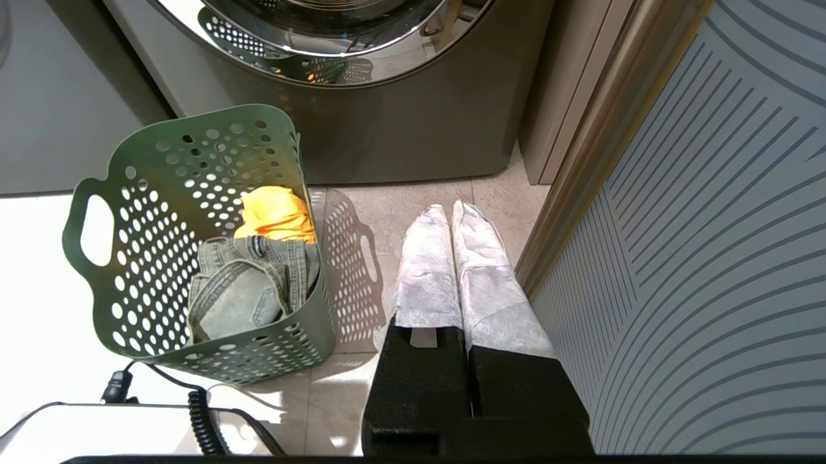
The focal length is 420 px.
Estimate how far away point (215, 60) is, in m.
0.666
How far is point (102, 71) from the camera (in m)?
0.705
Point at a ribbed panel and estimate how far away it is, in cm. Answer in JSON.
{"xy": [710, 258], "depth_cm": 27.0}
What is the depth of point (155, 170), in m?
0.675
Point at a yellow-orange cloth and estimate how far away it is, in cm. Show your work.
Position in the image: (274, 216)
Edges: (243, 211), (310, 216)
Apparent size = sqrt((310 - 243)**2 + (216 - 211)**2) = 67 px
Real size ~ 12.7 cm
Depth = focal length * real size / apparent size = 420 * 12.7 / 67 = 79.6 cm
